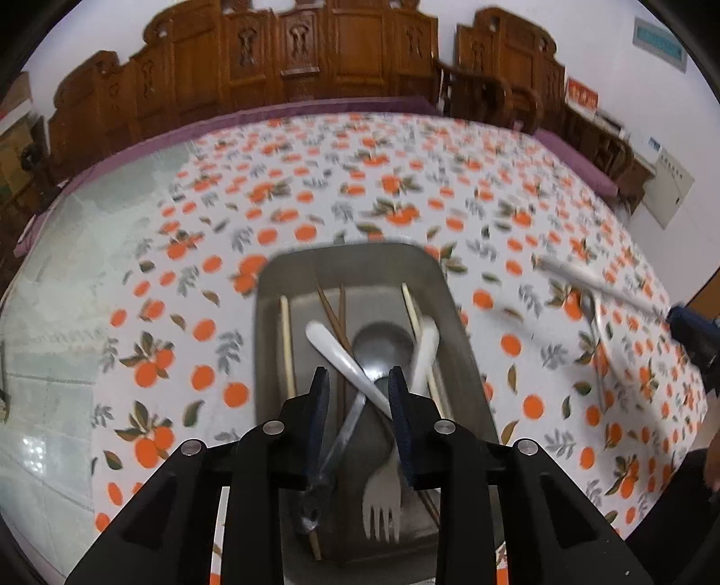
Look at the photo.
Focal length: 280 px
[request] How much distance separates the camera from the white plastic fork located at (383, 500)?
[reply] 5.6 in
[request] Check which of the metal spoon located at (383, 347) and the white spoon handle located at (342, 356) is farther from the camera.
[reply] the metal spoon
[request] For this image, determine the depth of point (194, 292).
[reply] 8.9 in
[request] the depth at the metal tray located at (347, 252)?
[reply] 7.7 in
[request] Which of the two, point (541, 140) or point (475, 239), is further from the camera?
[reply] point (541, 140)
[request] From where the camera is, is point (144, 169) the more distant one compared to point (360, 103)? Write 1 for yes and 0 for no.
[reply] 0
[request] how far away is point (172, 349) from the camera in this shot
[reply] 7.6 in
